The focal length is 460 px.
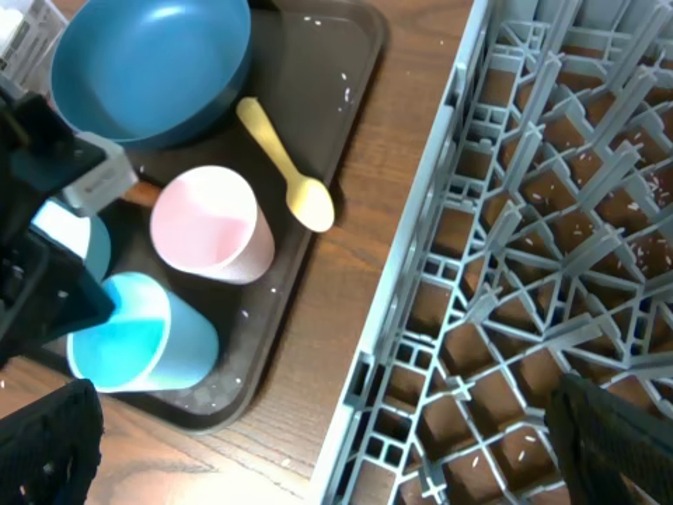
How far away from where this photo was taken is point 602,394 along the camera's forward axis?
0.266ft

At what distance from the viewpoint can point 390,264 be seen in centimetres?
26.1

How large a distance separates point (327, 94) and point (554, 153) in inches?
7.82

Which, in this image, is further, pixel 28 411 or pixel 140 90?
pixel 140 90

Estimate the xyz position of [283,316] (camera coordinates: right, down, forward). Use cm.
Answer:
(-4.3, 5.1, 36.4)

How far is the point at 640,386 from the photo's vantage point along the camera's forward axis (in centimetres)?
30.2

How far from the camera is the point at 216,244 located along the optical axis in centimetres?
34.9

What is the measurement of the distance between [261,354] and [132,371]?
94mm

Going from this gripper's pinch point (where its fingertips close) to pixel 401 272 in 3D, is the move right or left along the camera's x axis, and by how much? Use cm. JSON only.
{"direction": "right", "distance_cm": 4.2}

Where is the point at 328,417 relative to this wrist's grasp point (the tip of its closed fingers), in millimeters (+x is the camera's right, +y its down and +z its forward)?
(-1, 87, 242)

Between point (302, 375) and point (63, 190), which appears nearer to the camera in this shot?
point (63, 190)

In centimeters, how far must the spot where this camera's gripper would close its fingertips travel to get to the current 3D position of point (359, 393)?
17.5

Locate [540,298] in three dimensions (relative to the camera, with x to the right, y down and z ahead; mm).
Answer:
(144, 32, 328)

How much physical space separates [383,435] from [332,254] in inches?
5.59

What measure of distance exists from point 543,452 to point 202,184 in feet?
0.97

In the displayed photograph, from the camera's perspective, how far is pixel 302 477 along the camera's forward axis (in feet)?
1.07

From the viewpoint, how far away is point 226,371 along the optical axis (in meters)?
0.35

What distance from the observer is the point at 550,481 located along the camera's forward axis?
29.5cm

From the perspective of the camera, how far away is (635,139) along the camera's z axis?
352 mm

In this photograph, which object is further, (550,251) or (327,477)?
(550,251)

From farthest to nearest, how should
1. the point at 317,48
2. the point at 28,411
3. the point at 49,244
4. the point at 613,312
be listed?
the point at 317,48 > the point at 613,312 > the point at 49,244 > the point at 28,411

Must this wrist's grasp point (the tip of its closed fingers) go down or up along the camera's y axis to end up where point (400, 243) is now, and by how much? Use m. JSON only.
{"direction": "up", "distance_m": 0.040}

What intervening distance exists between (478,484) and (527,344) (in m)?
0.10

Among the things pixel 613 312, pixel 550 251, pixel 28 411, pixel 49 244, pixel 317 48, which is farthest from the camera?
pixel 317 48

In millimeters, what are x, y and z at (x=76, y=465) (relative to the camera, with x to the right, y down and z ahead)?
(-51, 42, 86)

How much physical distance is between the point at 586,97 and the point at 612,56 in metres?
0.04

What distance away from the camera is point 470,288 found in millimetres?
340
